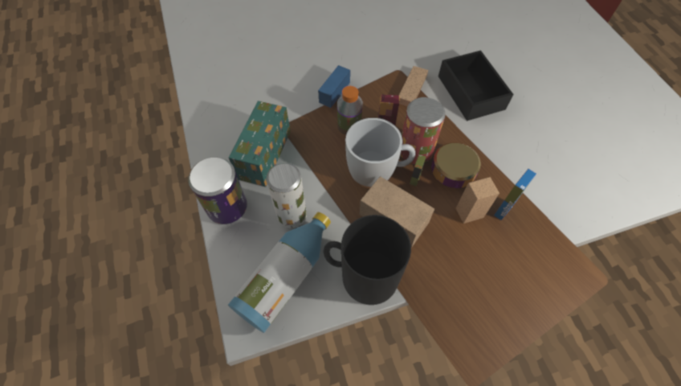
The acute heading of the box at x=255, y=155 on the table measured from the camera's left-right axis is 74 deg.
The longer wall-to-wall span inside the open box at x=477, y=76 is 124 mm.
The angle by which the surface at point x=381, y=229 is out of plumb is 1 deg.
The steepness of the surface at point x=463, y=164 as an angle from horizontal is 0 deg.
